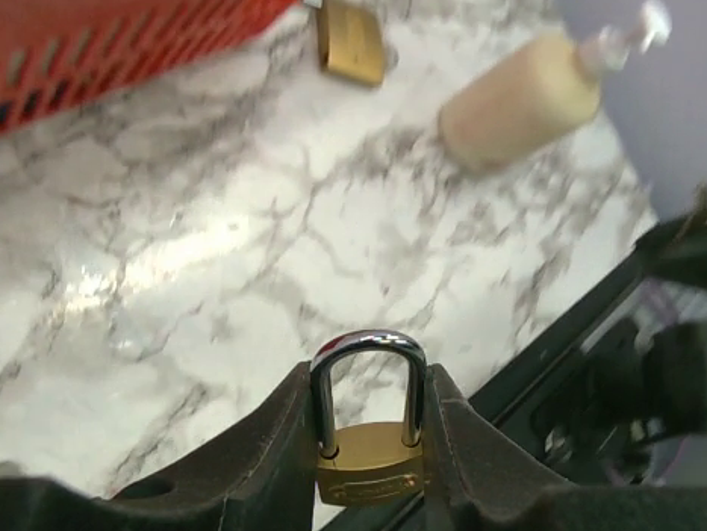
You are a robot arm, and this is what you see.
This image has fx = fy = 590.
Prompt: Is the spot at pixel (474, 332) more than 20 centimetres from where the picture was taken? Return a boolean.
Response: True

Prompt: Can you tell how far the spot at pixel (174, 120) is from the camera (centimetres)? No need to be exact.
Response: 39 centimetres

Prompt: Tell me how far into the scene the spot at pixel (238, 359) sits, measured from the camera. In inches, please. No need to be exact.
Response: 15 inches

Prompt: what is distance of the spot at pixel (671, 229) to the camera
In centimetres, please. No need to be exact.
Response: 17 centimetres

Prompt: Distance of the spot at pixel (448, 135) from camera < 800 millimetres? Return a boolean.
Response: True

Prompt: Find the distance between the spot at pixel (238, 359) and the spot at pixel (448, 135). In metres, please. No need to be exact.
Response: 0.27 metres

